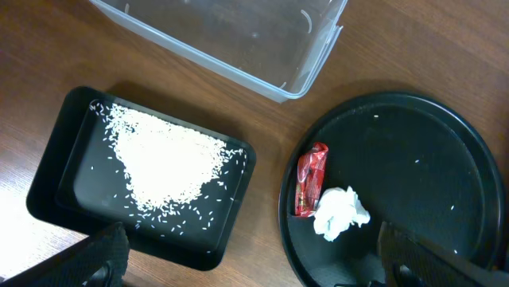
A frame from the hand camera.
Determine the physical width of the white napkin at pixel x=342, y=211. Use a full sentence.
The white napkin at pixel x=342, y=211 is roughly 0.077 meters across.

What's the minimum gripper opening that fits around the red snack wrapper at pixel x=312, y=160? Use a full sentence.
From the image, the width of the red snack wrapper at pixel x=312, y=160 is estimated at 0.035 meters.

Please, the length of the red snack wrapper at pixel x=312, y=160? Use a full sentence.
The span of the red snack wrapper at pixel x=312, y=160 along its longest direction is 0.110 meters.

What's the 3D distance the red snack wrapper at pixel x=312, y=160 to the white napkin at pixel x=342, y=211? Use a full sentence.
The Euclidean distance from the red snack wrapper at pixel x=312, y=160 to the white napkin at pixel x=342, y=211 measures 0.085 meters.

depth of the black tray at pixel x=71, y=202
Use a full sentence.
The camera depth at the black tray at pixel x=71, y=202 is 0.372 meters.

